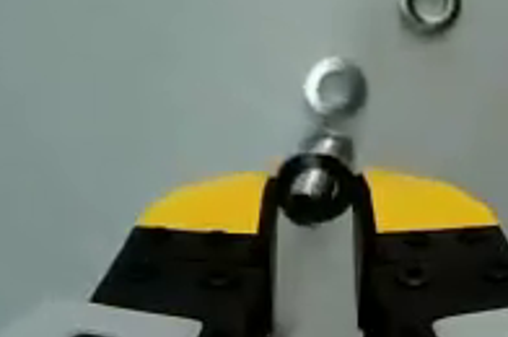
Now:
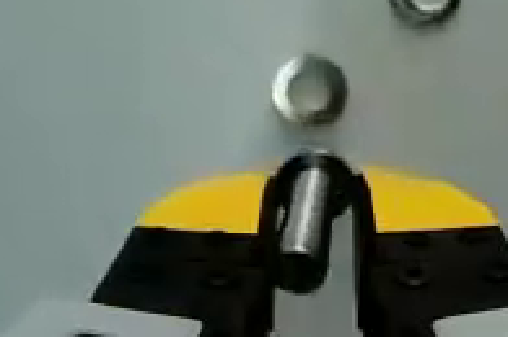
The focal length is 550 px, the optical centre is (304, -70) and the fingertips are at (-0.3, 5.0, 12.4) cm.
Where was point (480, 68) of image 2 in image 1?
[478, 76]
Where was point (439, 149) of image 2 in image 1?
[444, 151]
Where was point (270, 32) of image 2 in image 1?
[294, 47]
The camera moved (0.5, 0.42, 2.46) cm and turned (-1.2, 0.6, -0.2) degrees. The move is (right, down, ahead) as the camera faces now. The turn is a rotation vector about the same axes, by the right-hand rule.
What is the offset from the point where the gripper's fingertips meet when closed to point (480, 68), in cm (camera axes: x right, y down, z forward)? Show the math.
In image 1: (478, 76)
Lens distortion: too large to triangulate
Depth: about 13.6 cm
Right of the camera: about 4.6 cm
Down from the camera: about 3.6 cm
Offset = (right, down, depth) - fingertips = (4.6, 3.6, 13.6) - (-0.3, 5.0, 12.4) = (4.9, -1.4, 1.2) cm
Between the fingers? maybe
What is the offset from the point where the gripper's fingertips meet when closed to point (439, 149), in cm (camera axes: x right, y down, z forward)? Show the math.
In image 1: (444, 151)
Lens distortion: too large to triangulate
Depth: about 13.3 cm
Right of the camera: about 3.5 cm
Down from the camera: about 5.7 cm
Offset = (right, down, depth) - fingertips = (3.5, 5.7, 13.3) - (-0.3, 5.0, 12.4) = (3.8, 0.7, 0.9) cm
Between the fingers? maybe
